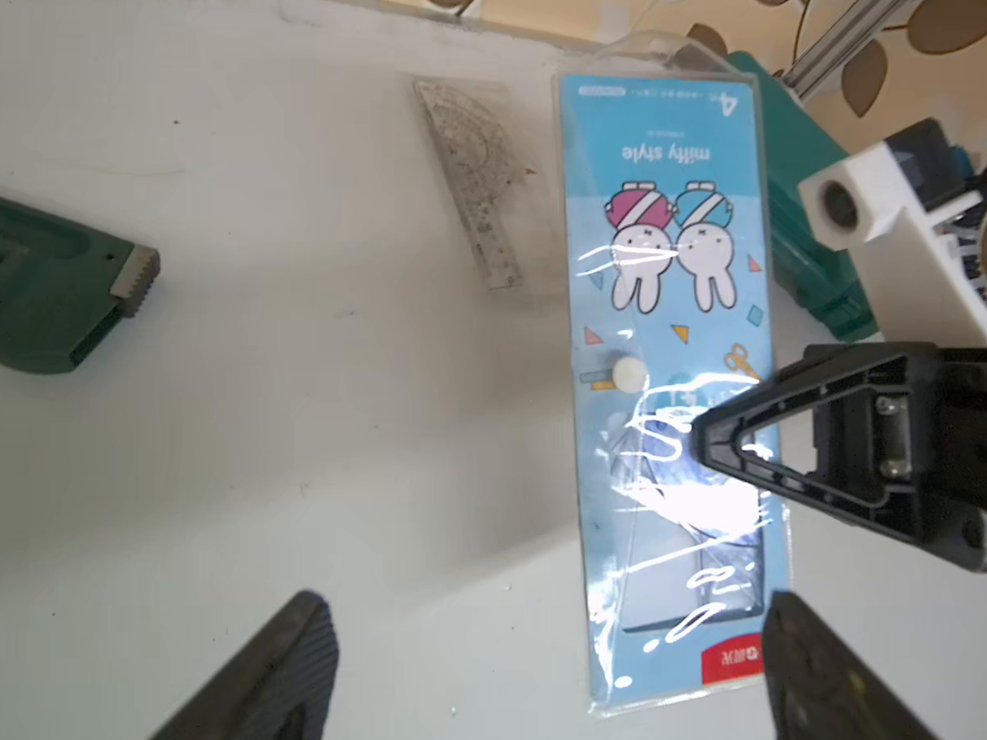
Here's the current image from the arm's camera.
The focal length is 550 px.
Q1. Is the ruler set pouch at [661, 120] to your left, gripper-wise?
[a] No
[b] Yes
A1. a

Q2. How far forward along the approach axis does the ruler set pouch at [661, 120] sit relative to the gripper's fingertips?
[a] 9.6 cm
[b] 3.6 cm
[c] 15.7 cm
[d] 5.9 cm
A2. c

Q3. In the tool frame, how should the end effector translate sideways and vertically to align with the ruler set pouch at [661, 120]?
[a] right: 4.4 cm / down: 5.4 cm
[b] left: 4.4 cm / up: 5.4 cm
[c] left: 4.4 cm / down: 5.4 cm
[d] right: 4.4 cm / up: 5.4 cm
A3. d

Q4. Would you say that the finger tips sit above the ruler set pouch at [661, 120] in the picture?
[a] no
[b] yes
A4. a

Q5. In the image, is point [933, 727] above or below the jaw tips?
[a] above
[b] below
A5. b

